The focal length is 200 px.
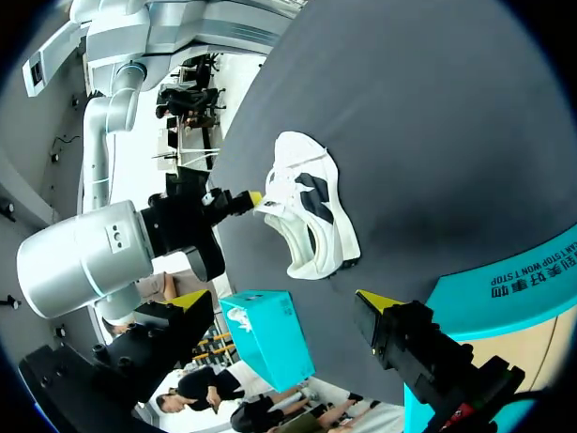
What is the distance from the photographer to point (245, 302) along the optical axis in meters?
0.54

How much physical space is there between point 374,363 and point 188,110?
12.651 ft

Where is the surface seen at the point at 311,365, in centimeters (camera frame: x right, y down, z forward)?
(7.6, 46.1, 48.4)

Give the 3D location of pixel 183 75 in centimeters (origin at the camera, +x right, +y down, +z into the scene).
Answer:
(-222.7, -304.2, 300.8)

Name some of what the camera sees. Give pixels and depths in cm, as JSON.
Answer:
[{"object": "shoe", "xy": [309, 214], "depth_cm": 30.6}]

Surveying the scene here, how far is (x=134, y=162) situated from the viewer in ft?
8.87

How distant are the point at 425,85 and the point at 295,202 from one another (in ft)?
0.90

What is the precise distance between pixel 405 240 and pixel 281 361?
17.99 inches

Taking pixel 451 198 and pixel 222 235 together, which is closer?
pixel 451 198

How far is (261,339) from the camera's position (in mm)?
445

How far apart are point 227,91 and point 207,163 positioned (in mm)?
1453

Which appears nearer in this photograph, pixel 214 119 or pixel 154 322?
pixel 154 322

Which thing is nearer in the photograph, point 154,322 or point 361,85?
point 154,322

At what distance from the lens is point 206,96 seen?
281.6 cm

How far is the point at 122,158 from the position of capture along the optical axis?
101.11 inches

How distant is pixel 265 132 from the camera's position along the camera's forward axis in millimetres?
518

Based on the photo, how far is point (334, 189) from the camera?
1.119 feet

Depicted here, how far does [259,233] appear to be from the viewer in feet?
2.08
